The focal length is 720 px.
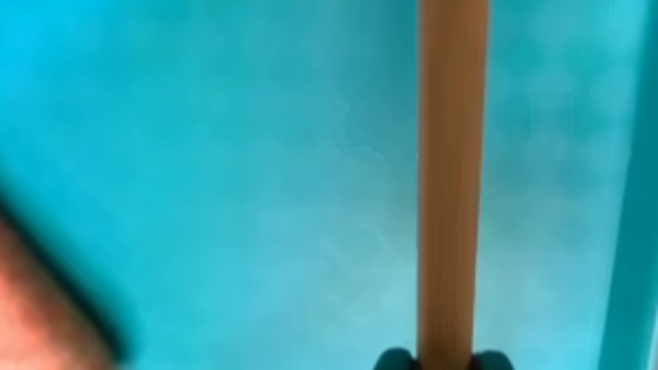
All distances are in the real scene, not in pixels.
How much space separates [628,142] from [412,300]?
8.3cm

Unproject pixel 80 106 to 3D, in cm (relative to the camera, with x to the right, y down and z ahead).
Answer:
(-7.2, -2.4, 22.3)

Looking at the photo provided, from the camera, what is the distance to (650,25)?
6.94 inches

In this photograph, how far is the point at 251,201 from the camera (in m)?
0.22

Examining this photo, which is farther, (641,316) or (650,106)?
(641,316)

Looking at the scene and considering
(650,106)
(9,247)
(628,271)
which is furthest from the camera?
(9,247)

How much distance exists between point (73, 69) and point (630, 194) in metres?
0.17

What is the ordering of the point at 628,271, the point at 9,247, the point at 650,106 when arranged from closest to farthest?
the point at 650,106 → the point at 628,271 → the point at 9,247

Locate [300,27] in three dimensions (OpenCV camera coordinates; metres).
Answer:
(-0.007, -0.044, 0.199)

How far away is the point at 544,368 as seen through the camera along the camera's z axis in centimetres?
22.7

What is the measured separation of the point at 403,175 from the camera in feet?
0.69

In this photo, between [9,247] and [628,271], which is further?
[9,247]

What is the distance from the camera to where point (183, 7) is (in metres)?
0.20

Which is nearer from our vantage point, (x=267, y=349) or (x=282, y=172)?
(x=282, y=172)

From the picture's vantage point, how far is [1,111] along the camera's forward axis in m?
0.23

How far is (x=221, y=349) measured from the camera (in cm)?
24.9

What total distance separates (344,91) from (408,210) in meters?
0.04

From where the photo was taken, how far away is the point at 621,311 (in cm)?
21.0

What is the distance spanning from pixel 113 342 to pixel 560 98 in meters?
0.17

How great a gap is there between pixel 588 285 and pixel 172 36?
143 millimetres

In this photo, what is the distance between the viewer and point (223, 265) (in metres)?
0.24

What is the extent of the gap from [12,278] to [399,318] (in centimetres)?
11.6

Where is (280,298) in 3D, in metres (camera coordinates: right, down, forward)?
(-0.014, 0.036, 0.236)
